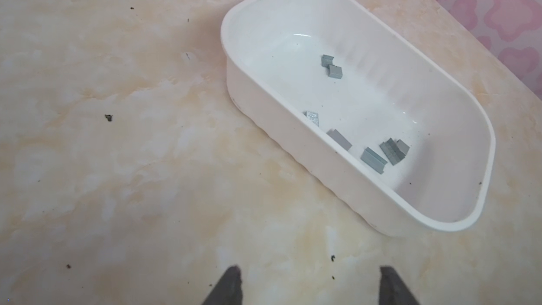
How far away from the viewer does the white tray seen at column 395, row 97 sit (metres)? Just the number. 0.330
